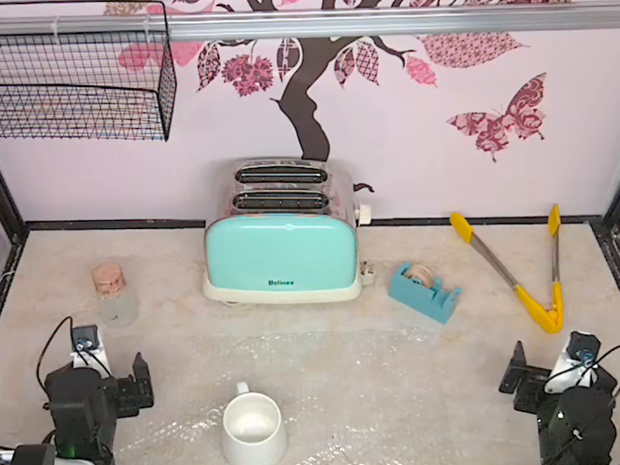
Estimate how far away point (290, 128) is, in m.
1.128
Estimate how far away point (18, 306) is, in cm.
111.0
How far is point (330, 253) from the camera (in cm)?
103.3
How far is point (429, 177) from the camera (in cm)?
122.9
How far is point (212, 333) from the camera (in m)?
1.072
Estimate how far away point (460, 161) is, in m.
1.191
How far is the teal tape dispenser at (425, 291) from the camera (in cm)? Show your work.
True size ≈ 11.8 cm
Edge pixels: (393, 275), (457, 307)
Size in the image = √((457 − 393)² + (307 − 275)²) = 72 px
Focal length ≈ 630 px
Distance from the camera = focal length × true size ÷ size in the image = 630 × 11.8 ÷ 72 = 103.2 cm
